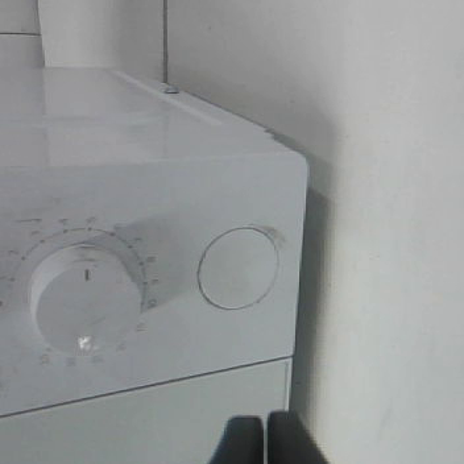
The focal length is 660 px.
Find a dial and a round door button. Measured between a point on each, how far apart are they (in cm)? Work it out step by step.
Dial: at (85, 301), depth ≈ 22.7 cm
Round door button: at (237, 268), depth ≈ 26.4 cm
Difference across the image ≈ 5.3 cm
Depth difference = 26.4 − 22.7 = 3.7 cm
Distance = √(difference across the image² + depth difference²) = √(5.3² + 3.7²) = 6.5 cm
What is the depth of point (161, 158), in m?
0.24
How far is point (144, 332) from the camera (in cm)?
25.9
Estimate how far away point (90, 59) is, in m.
0.65
